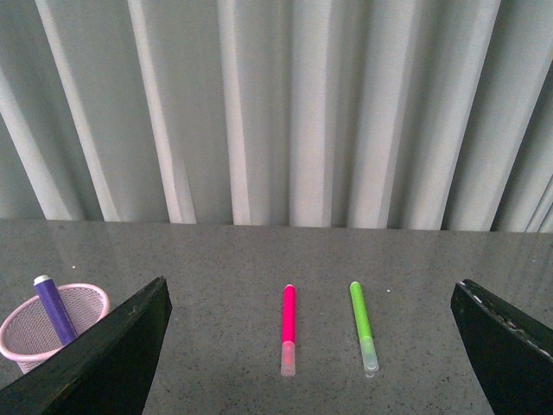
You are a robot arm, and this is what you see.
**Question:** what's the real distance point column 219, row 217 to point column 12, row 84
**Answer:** roughly 39.7cm

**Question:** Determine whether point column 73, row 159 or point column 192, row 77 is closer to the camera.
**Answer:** point column 192, row 77

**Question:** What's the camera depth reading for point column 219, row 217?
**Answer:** roughly 69.1cm

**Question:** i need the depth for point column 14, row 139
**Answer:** roughly 59.1cm

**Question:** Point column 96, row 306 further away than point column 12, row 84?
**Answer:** nope

